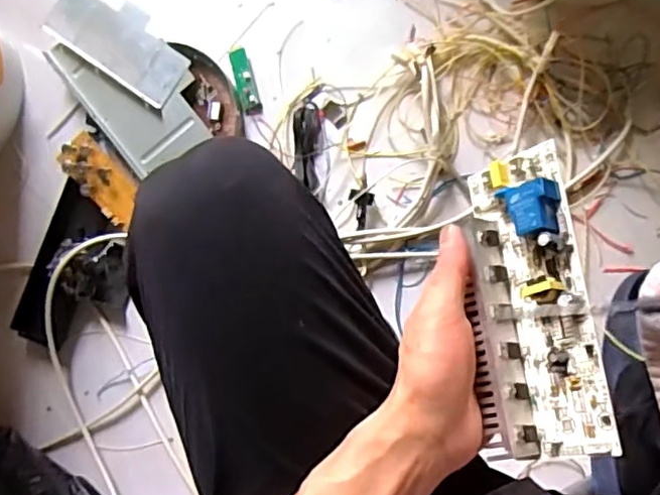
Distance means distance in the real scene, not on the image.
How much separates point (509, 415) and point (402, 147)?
1.518 feet

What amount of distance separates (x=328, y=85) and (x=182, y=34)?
7.88 inches

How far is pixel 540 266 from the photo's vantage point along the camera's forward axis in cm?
38.4

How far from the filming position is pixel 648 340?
19.79 inches

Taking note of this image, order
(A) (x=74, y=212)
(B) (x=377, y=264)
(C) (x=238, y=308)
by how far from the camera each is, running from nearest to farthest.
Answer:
(C) (x=238, y=308), (B) (x=377, y=264), (A) (x=74, y=212)

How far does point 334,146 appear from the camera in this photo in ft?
2.551

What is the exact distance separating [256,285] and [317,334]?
0.156ft

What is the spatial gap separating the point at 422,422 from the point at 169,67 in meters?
0.620

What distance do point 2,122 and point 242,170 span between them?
59.4 cm

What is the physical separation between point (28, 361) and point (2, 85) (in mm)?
361

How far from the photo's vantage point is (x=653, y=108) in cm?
70.5

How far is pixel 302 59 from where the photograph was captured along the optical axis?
0.792 metres

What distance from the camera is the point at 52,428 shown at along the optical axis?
2.688ft

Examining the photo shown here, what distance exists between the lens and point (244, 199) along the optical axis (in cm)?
37.6

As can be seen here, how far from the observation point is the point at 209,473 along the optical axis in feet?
1.229

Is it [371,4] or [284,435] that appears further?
[371,4]

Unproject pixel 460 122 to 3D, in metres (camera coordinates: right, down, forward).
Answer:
(0.160, -0.153, 0.754)

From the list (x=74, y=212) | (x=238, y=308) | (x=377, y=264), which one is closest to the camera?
(x=238, y=308)

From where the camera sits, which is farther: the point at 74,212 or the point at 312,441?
the point at 74,212

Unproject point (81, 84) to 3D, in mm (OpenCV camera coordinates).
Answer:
(-318, -209, 806)

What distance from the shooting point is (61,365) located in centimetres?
80.4

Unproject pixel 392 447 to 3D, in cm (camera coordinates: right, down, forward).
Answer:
(3.5, 11.2, 34.7)

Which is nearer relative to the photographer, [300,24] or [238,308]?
[238,308]
